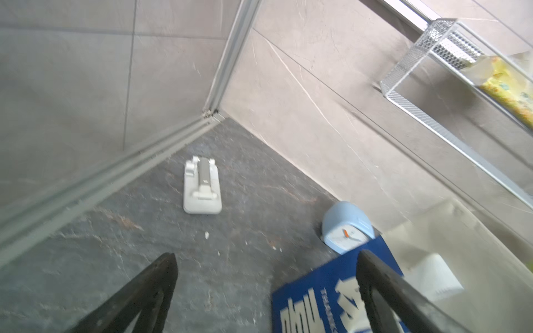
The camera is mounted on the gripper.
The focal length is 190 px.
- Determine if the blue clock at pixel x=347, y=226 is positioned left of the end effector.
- nope
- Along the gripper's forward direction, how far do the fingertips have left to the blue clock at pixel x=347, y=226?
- 22.9 centimetres ahead.
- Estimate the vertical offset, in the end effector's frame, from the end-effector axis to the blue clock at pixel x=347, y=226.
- The gripper should go 20.7 centimetres down.
